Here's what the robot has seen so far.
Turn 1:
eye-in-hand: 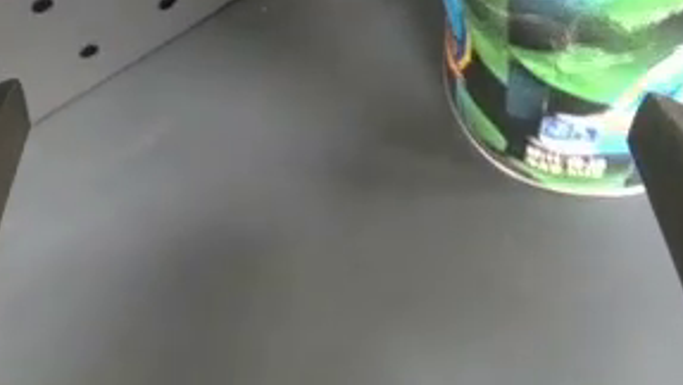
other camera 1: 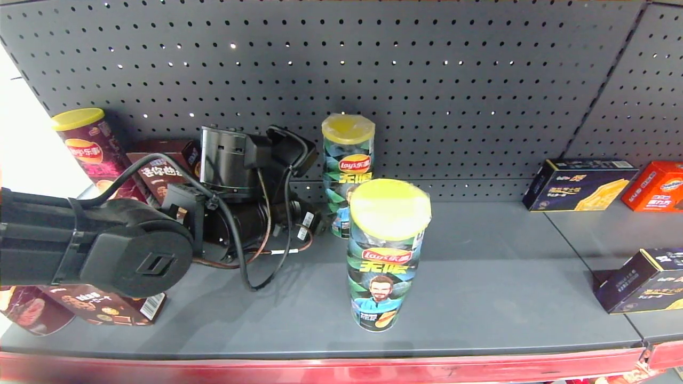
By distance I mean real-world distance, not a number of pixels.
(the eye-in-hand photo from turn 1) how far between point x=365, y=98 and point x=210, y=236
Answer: roughly 55 mm
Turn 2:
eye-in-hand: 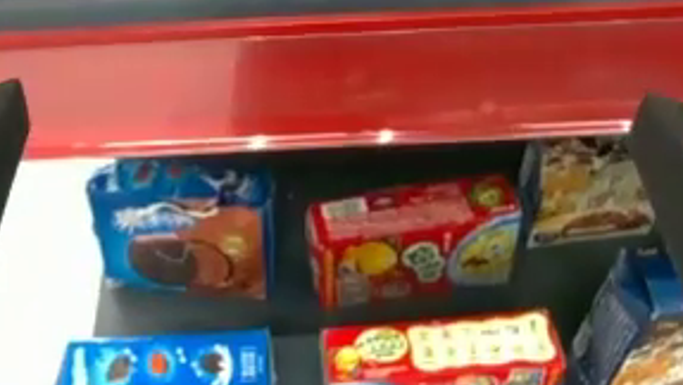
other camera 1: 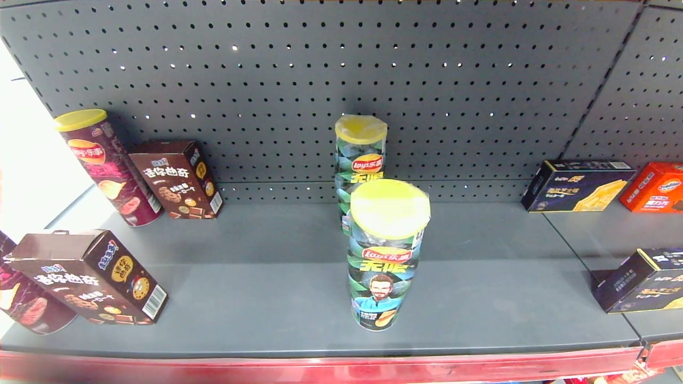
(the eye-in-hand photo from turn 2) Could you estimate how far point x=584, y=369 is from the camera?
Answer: roughly 543 mm
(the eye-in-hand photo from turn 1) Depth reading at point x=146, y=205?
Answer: roughly 209 mm
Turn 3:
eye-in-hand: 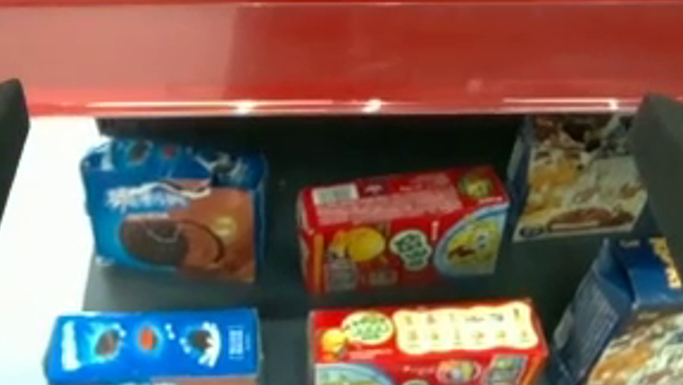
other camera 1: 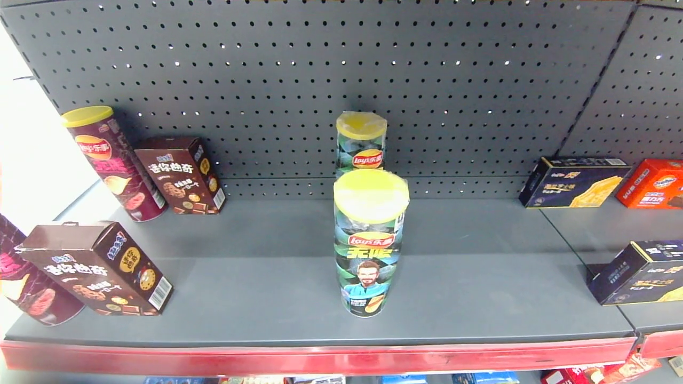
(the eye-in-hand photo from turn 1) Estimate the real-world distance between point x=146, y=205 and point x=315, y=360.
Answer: roughly 63 mm
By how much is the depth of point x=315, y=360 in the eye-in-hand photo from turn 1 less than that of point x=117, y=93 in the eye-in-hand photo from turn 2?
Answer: 33 mm
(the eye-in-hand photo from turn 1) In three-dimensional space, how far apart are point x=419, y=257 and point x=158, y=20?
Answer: roughly 95 mm
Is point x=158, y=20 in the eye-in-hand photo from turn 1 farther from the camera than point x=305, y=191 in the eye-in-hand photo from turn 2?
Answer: no
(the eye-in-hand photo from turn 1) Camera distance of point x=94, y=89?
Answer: roughly 218 mm
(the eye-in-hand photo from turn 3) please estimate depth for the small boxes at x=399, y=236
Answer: roughly 577 mm
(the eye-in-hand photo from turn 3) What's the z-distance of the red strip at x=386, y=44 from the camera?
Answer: roughly 235 mm
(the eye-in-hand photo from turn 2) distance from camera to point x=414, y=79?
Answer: roughly 229 mm
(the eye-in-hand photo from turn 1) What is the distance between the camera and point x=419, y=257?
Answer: roughly 194 mm
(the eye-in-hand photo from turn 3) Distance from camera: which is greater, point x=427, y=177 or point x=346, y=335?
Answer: point x=427, y=177
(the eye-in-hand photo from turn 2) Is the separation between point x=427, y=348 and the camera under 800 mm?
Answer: yes
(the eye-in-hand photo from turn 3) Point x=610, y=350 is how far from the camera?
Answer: roughly 510 mm
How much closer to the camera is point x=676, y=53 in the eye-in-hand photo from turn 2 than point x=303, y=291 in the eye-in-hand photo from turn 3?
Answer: 383 mm
